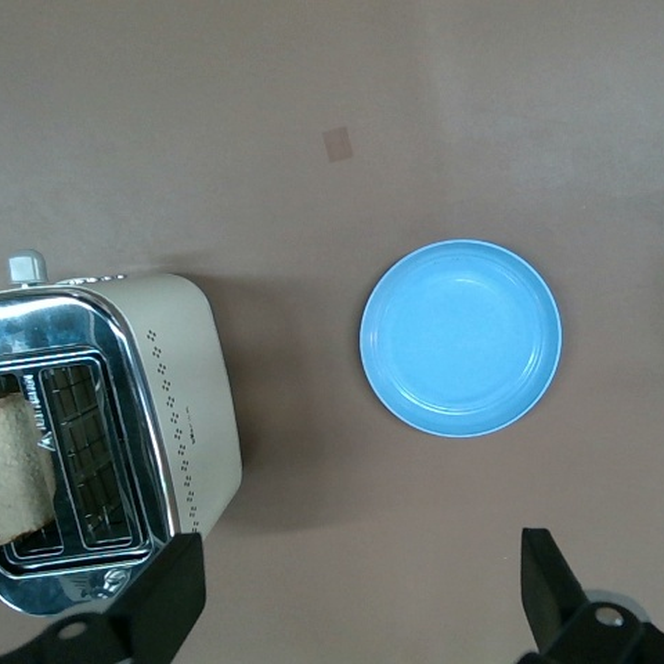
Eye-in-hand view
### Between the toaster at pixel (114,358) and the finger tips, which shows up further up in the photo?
the toaster at pixel (114,358)

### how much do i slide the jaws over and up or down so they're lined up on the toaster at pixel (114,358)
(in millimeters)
left 189 millimeters, up 29 millimeters

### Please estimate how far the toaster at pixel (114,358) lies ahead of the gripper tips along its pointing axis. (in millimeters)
about 209 millimeters

